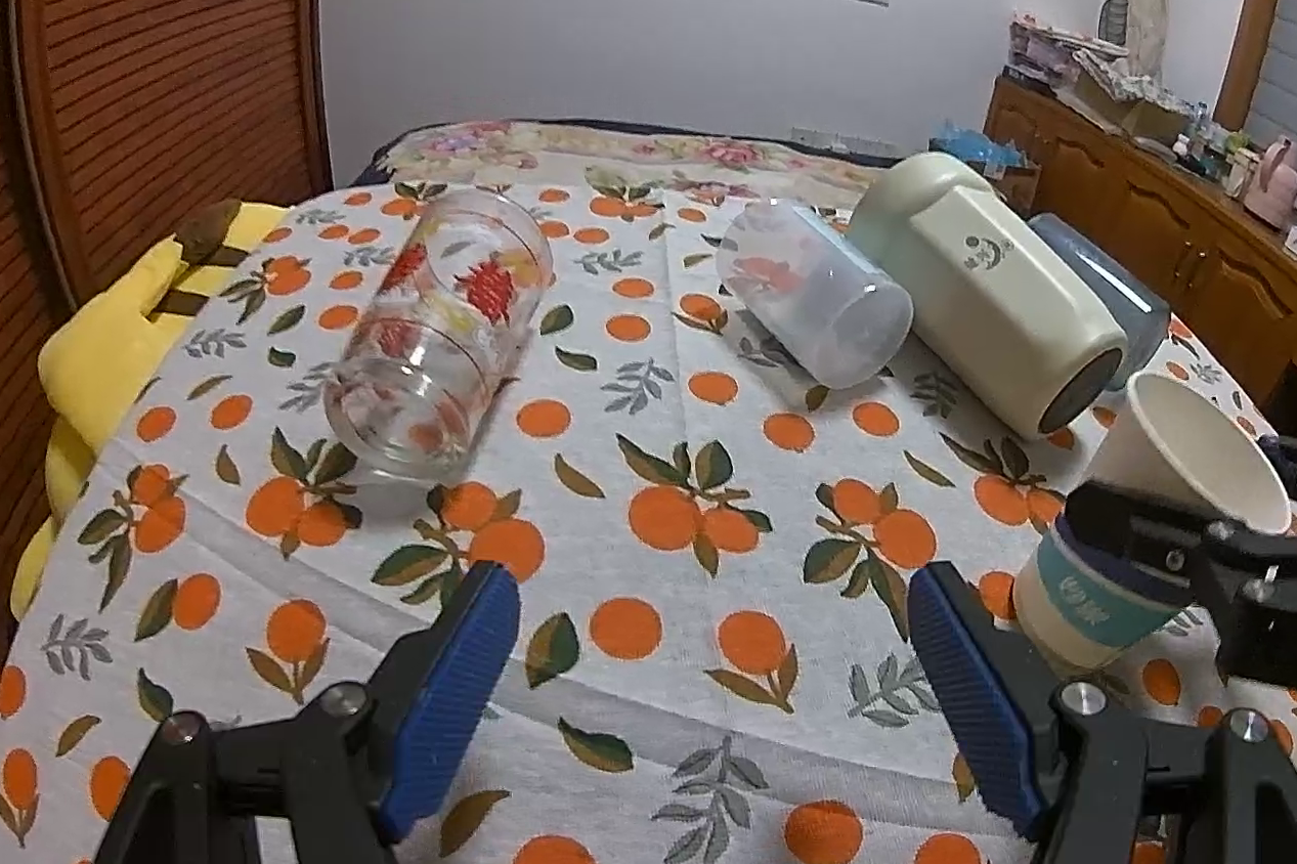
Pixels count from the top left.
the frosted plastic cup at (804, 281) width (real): 2.0 inches
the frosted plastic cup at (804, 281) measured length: 3.7 inches
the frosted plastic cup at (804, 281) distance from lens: 10.1 inches
